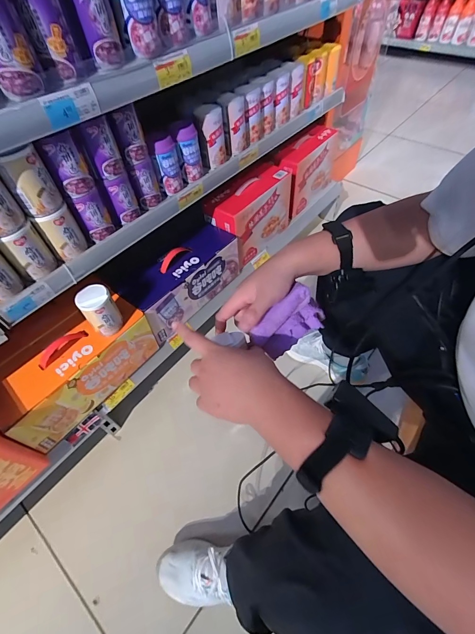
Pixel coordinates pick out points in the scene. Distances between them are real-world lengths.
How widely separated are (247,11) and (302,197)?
0.55m

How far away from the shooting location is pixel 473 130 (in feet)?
6.08

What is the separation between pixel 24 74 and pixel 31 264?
10.57 inches

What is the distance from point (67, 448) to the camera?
0.69 meters

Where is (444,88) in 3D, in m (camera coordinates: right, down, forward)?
(1.358, -1.497, 2.007)

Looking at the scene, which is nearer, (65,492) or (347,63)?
(65,492)

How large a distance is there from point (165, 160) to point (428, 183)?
5.268ft

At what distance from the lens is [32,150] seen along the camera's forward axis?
0.45 meters

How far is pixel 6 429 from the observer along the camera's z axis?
1.803 ft

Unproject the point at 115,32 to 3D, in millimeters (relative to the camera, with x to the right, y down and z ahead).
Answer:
(-175, -410, 441)

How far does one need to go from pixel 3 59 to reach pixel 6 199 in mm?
171

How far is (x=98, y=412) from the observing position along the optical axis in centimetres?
73.1

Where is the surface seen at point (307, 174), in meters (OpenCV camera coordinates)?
(0.231, -0.469, 1.007)

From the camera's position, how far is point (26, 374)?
2.018ft

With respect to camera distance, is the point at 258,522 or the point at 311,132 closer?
the point at 258,522

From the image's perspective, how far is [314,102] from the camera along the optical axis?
36.02 inches

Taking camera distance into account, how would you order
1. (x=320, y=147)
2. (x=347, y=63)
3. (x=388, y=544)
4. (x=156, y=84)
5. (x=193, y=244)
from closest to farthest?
(x=388, y=544) → (x=156, y=84) → (x=193, y=244) → (x=320, y=147) → (x=347, y=63)

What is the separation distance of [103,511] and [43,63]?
85.0 cm

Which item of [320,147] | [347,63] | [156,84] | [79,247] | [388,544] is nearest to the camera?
[388,544]

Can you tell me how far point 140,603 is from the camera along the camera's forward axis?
25.08 inches

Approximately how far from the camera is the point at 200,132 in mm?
676

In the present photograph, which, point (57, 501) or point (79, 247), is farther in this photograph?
point (57, 501)

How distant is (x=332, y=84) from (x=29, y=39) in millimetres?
850
